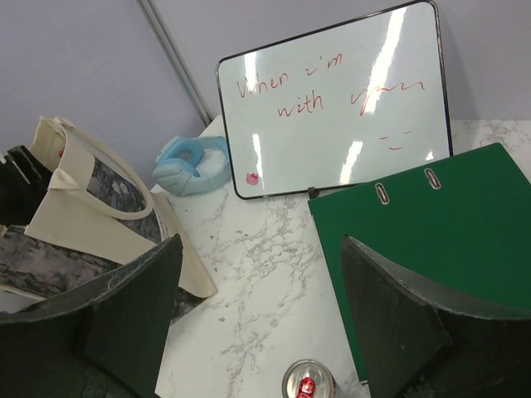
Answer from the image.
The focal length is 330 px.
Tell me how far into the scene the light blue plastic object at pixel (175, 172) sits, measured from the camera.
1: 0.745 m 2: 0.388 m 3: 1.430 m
1: 0.745 m
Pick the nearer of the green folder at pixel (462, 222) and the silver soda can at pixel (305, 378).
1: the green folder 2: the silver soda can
2: the silver soda can
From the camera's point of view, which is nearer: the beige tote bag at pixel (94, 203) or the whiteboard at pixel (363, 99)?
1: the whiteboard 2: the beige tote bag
2: the beige tote bag
